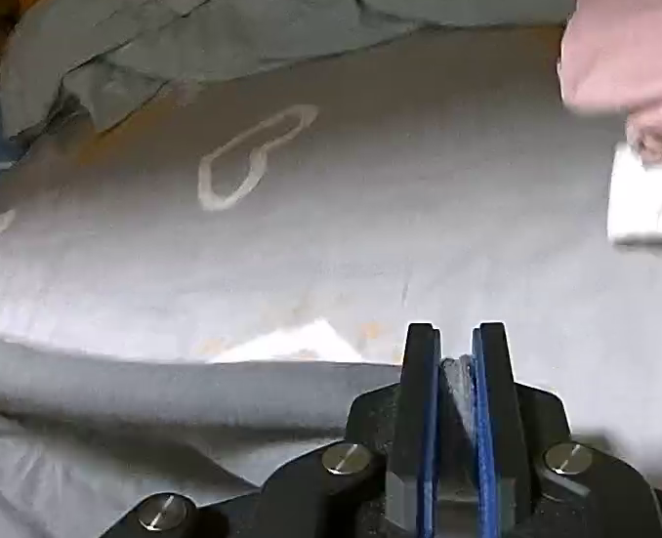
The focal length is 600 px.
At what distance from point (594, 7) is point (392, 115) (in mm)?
214

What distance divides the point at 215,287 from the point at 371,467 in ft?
1.073

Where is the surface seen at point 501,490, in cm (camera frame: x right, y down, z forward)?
(2.2, 3.2, 7.8)

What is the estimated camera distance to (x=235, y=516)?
0.083 m

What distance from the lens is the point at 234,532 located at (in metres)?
0.081

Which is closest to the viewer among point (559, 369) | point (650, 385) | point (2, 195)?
point (650, 385)

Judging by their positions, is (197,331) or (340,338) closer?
(340,338)

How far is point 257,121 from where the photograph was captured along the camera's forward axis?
57.4 centimetres

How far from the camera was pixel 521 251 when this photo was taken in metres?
0.299

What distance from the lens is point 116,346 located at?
40.9 cm

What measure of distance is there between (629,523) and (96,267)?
0.503 meters

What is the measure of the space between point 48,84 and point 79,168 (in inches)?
8.63

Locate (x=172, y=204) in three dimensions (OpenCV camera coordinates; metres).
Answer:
(-0.143, -0.054, 0.522)

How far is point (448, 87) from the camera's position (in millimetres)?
452

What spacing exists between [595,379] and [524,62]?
0.292 meters

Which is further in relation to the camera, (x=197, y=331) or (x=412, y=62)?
(x=412, y=62)

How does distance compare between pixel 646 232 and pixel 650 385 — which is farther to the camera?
pixel 646 232

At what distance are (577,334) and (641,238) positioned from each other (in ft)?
0.184

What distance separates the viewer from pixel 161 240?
48.5cm

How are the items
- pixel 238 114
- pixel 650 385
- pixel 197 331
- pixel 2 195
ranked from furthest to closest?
pixel 2 195
pixel 238 114
pixel 197 331
pixel 650 385

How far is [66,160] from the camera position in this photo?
29.31 inches

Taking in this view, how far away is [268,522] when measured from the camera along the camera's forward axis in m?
0.077

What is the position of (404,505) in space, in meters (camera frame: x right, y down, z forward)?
(0.009, 0.034, 0.081)
